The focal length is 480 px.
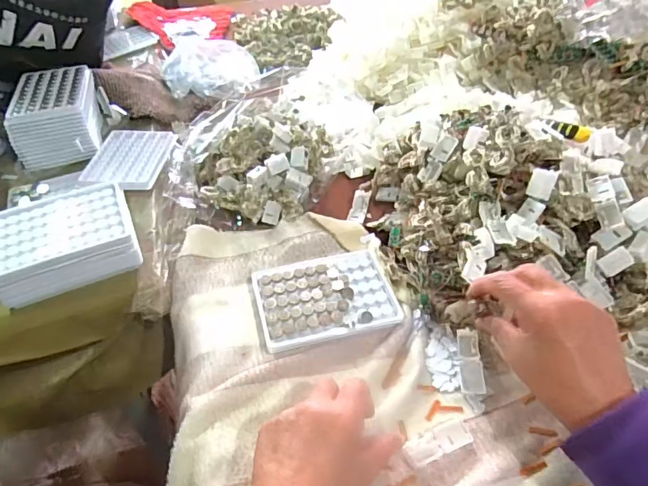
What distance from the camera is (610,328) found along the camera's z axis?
0.348m

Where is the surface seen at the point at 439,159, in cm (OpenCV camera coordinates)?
(12.3, -9.0, 52.3)

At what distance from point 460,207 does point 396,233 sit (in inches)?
2.65

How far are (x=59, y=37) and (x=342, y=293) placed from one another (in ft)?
1.618

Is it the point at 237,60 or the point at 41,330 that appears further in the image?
the point at 237,60

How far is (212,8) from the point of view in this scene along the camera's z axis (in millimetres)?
1121

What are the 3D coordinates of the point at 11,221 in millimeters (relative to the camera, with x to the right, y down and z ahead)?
(-310, -21, 456)

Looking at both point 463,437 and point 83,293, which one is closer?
point 463,437

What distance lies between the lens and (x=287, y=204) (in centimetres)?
55.9

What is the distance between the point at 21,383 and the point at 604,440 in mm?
548

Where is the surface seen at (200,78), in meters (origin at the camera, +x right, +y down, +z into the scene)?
(-0.208, -0.276, 0.791)

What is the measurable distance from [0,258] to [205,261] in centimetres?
19.0

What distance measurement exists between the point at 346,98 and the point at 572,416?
56.5 cm

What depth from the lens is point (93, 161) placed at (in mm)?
586

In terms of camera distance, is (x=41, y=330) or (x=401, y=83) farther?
(x=401, y=83)

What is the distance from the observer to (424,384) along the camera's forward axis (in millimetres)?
415

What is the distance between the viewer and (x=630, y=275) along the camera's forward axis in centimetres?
43.7

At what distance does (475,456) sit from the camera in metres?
0.374

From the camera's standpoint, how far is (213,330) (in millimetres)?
453

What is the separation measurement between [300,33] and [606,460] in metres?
0.862

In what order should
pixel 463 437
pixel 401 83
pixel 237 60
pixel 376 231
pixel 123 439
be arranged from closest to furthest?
1. pixel 463 437
2. pixel 376 231
3. pixel 401 83
4. pixel 237 60
5. pixel 123 439

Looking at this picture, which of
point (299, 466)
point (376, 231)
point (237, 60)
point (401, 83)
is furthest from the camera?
point (237, 60)

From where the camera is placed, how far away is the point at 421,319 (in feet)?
1.492
